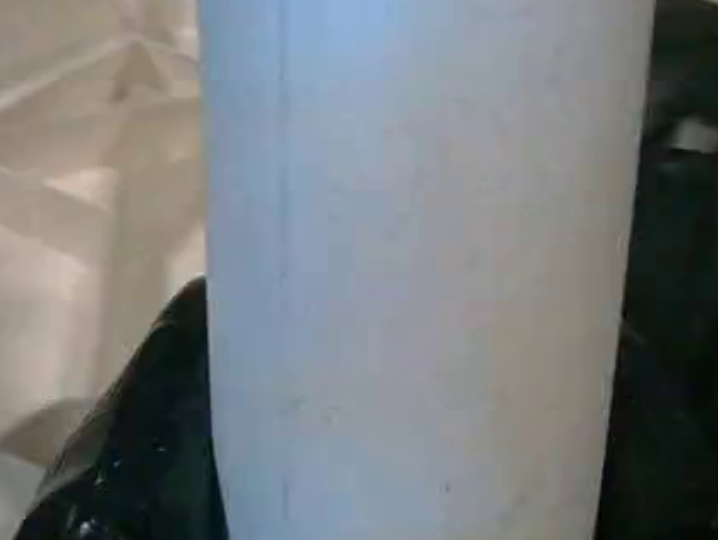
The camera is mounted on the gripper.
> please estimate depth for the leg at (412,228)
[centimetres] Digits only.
5.8
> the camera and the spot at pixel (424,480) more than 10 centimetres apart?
no
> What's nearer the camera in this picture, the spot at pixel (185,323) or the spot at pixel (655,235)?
spot at pixel (185,323)
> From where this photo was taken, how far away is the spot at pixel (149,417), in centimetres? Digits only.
6.9
